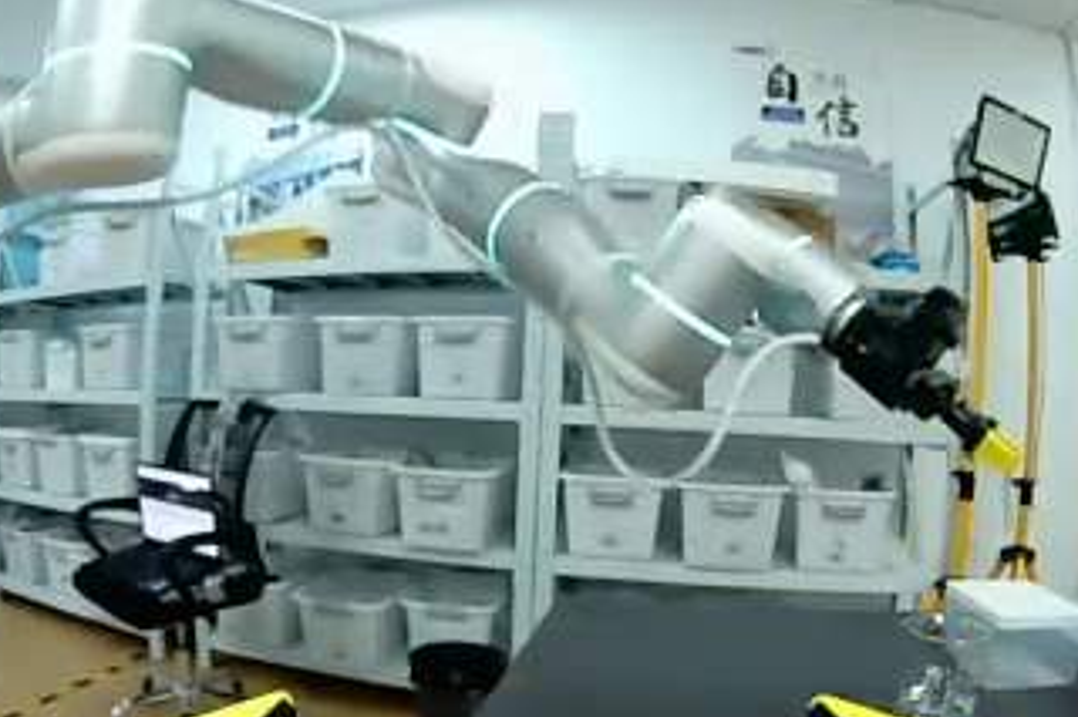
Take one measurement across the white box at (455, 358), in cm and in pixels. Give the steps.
Real size ≈ 28.4 cm
Edge pixels: (419, 358), (517, 358)
Size in pixels = 517 - 419 = 98 px
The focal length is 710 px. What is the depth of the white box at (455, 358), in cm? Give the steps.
Depth = focal length · real size / size in pixels = 710 · 28.4 / 98 = 205.8 cm
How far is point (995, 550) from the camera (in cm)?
214.8
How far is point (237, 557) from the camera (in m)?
1.738
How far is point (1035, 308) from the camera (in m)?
1.742
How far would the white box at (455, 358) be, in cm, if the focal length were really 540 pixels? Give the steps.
Depth = focal length · real size / size in pixels = 540 · 28.4 / 98 = 156.5 cm
